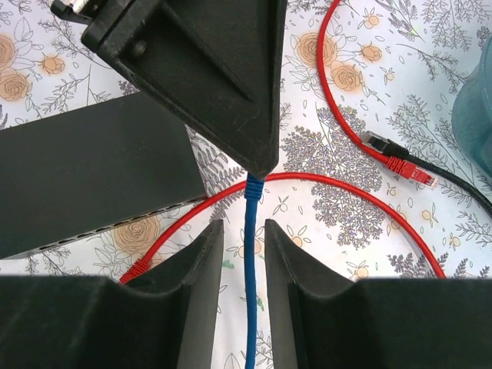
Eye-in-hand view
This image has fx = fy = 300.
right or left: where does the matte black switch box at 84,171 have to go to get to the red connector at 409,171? Right.
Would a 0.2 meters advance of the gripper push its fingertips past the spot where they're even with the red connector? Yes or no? Yes.
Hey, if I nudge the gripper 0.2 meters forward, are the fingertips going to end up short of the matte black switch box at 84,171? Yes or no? No.
